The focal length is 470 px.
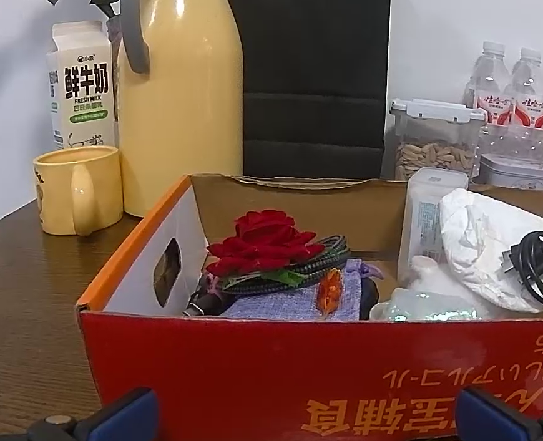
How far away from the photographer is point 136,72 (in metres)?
0.429

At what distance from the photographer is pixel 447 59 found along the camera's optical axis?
62.9 centimetres

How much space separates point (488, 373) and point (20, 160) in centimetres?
83.4

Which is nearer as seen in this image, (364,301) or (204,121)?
(364,301)

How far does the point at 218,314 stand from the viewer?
27.1 cm

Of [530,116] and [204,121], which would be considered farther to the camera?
[530,116]

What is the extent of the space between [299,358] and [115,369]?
72mm

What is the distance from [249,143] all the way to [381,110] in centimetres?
17.1

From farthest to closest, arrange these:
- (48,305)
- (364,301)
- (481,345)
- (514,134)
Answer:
(514,134) → (48,305) → (364,301) → (481,345)

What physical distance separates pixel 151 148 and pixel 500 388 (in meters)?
0.395

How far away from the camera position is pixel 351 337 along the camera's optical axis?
159 mm

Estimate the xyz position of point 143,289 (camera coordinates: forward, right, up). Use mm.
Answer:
(230, -65, -34)

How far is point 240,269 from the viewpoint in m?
0.247

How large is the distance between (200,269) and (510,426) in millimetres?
292

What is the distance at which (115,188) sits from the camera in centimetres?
47.5

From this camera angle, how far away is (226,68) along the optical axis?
47.1cm

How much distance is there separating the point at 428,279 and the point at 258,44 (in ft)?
1.371

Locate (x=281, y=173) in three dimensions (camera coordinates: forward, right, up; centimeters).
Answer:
(59.8, 1.2, 6.0)

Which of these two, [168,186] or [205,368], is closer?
[205,368]

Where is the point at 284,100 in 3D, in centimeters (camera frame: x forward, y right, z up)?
(57.7, 1.5, 15.2)

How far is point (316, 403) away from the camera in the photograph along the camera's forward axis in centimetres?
17.2

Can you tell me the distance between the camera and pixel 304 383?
168 mm

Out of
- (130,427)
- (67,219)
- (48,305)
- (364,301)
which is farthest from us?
(67,219)
